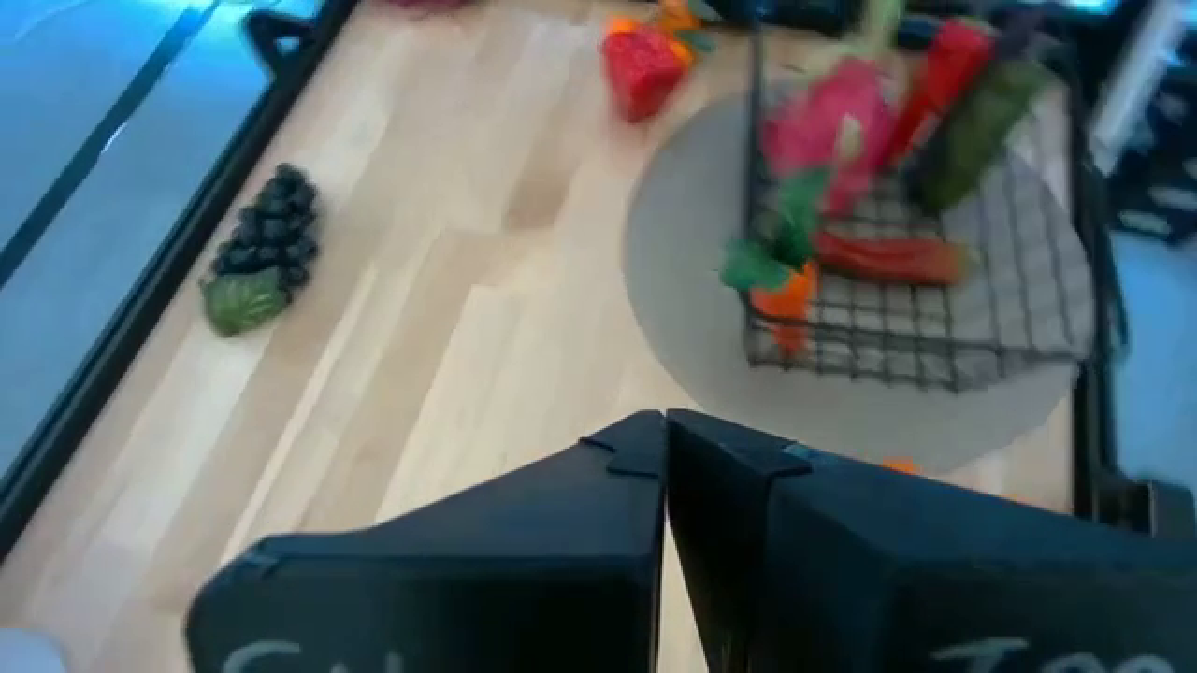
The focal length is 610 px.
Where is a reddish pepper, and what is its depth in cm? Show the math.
Position in the image: (646, 66)
Edges: (611, 81), (682, 60)
Size in pixels = √((682 − 611)² + (81 − 60)²) = 74 px
Physical size ≈ 6.4 cm
Distance = focal length × physical size ÷ size in pixels = 610 × 6.4 ÷ 74 = 52.8 cm
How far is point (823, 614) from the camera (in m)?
0.045
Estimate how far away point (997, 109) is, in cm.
44.1
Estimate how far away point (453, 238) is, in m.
0.523
